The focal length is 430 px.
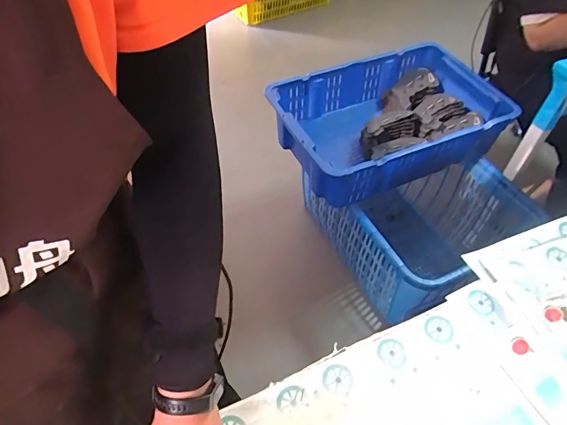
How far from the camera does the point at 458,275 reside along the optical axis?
3.721 ft

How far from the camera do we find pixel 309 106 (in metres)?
1.475

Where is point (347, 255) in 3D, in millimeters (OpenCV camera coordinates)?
(219, 148, 1482)

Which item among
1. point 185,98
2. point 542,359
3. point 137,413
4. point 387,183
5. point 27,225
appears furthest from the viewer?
point 387,183

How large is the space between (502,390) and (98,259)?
1.709 feet

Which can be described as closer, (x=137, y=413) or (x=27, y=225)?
(x=27, y=225)

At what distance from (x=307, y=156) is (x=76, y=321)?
941 mm

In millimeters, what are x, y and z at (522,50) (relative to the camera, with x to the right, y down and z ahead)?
(752, -511, 1360)

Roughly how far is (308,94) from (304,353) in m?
0.844

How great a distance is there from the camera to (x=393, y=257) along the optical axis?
1.148 meters

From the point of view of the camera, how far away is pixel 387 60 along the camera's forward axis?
150.1 centimetres

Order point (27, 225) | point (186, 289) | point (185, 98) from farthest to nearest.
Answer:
point (186, 289)
point (185, 98)
point (27, 225)

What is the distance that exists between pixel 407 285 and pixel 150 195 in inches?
34.82

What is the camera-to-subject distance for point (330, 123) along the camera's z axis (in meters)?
1.532

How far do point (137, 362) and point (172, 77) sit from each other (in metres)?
0.324

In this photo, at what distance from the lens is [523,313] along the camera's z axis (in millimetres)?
630

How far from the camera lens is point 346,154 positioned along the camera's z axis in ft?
4.806

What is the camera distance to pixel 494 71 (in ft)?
5.332

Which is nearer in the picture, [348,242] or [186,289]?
[186,289]

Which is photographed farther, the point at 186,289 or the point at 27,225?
the point at 186,289

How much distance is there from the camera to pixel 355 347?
593 millimetres

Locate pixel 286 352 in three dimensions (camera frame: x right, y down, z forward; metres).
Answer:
(0.011, 0.438, 1.356)

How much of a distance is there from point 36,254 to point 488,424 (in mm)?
546
